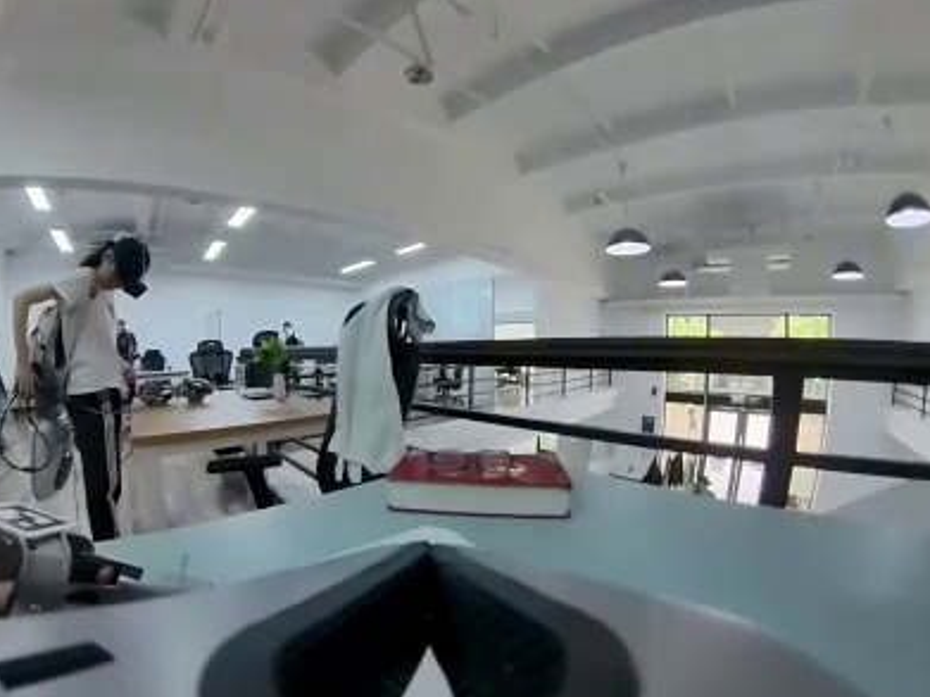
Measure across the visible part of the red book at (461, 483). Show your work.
Physical size: about 27.2 cm
Edge pixels: (386, 482), (571, 486)
Size in pixels = sqrt((571 - 386)^2 + (486 - 482)^2) = 185 px
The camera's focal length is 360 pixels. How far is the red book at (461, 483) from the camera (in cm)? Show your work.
Distance = focal length * physical size / size in pixels = 360 * 27.2 / 185 = 52.9 cm
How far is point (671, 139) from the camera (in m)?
3.502
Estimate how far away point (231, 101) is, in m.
2.366
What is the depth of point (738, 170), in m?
3.685
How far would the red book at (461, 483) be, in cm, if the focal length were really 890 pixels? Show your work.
Distance = focal length * physical size / size in pixels = 890 * 27.2 / 185 = 130.9 cm
